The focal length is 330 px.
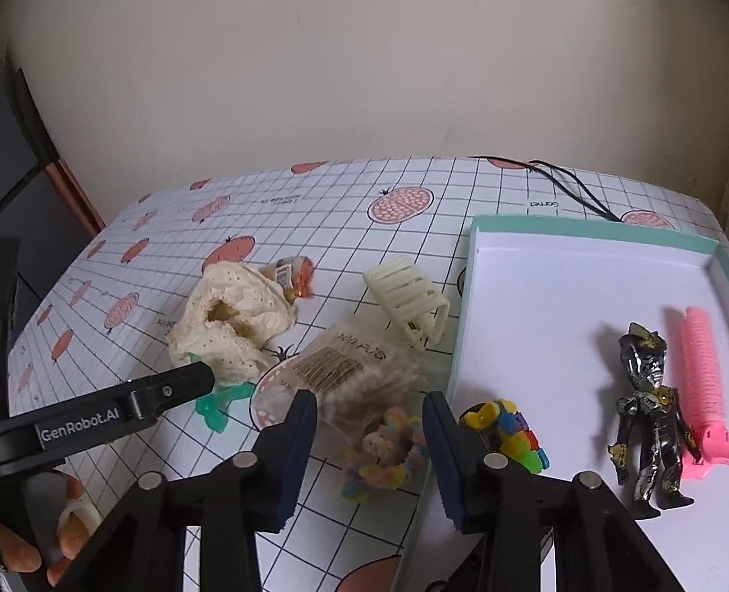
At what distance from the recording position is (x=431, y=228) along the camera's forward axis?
0.932ft

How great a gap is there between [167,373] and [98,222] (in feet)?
5.946

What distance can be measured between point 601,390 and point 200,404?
9.74 inches

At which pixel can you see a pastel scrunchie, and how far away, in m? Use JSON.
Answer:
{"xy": [387, 448], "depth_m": 0.132}

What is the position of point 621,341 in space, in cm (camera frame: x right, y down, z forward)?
(14.0, 2.3, 13.6)

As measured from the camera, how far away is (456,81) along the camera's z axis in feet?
1.151

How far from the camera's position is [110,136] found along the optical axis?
2.416 ft

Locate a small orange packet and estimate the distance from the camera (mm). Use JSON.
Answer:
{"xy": [294, 276], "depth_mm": 250}

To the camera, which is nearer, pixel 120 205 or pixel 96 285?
pixel 96 285

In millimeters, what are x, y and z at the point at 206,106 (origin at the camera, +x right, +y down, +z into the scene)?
(-321, -393, 531)

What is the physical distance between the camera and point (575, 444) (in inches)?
5.15

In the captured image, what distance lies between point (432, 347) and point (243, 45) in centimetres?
56.0

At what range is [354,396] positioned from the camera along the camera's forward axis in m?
0.154

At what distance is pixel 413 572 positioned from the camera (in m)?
0.111

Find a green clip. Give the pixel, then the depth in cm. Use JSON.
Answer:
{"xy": [214, 408], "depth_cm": 19.0}

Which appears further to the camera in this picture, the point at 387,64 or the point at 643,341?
the point at 387,64

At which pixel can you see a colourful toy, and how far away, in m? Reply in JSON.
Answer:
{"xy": [509, 432], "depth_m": 0.119}

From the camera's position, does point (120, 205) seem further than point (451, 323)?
Yes

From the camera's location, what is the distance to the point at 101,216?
1.253 m

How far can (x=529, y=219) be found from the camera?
0.708ft

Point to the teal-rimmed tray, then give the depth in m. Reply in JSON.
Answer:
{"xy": [573, 228], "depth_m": 0.205}

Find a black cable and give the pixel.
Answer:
(570, 188)

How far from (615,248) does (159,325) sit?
0.430 meters
